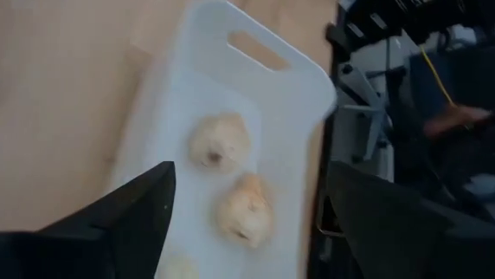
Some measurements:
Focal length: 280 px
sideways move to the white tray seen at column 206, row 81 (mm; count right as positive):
-30
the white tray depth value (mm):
246
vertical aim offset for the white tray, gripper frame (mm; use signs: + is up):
8
